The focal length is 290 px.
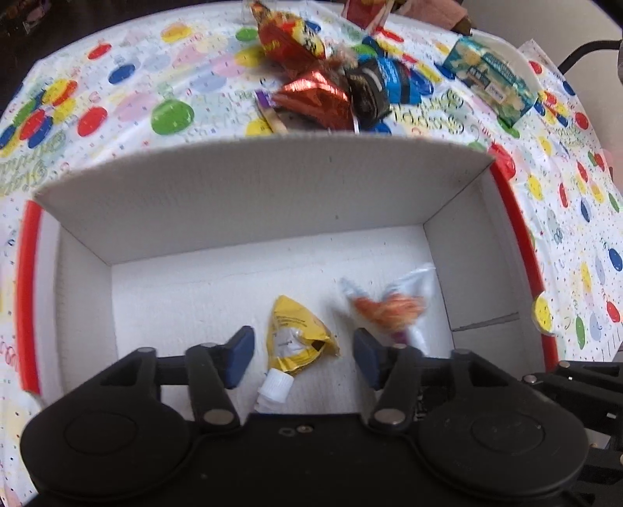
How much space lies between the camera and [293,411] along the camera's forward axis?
0.19 meters

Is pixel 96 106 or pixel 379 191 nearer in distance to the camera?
pixel 379 191

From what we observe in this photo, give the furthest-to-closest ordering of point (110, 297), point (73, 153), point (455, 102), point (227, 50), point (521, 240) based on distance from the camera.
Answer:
point (455, 102) > point (227, 50) > point (73, 153) > point (110, 297) > point (521, 240)

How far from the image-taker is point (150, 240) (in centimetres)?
17.4

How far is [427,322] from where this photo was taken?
0.23 m

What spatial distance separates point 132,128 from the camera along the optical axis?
9.07 inches

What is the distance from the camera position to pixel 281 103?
0.23 m

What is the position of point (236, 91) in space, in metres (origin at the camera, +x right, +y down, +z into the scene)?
(-0.074, -0.186, 0.265)

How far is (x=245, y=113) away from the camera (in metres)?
0.26

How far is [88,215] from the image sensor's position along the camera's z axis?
0.13 m

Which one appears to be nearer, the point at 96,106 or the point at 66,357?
the point at 66,357

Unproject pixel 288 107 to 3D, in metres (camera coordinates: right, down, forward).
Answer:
(-0.016, -0.144, 0.236)

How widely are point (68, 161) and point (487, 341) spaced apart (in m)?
0.41

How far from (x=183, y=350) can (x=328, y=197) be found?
144mm

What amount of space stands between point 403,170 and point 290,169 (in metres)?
0.07

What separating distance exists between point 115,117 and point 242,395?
0.982 feet

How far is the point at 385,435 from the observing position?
53mm

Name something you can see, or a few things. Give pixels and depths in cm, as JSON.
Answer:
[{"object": "yellow snack packet", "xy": [298, 335], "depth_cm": 16.8}, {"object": "white box", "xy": [265, 195], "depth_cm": 16.3}]
